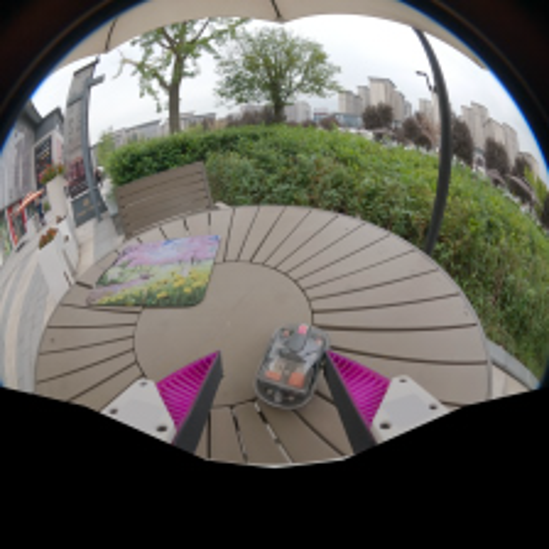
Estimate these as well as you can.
Tell me how much more distant the point at (x=263, y=172) is than the point at (x=368, y=212). Give it in feet. Answer: 2.6 feet
Out of the point at (x=224, y=354) and the point at (x=420, y=229), which one is the farther away? Answer: the point at (x=420, y=229)
Under 2 feet from the camera, the point at (x=371, y=207)? Answer: no
What distance is the point at (x=209, y=145) from the camera at? Give it in feet. Answer: 10.3 feet
What's the distance from my viewpoint to the point at (x=295, y=219)? Give it in feet. Answer: 1.7 feet
Report the point-to-point distance between the point at (x=368, y=212) and the point at (x=224, y=354). Give it in feet. Answer: 5.4 feet
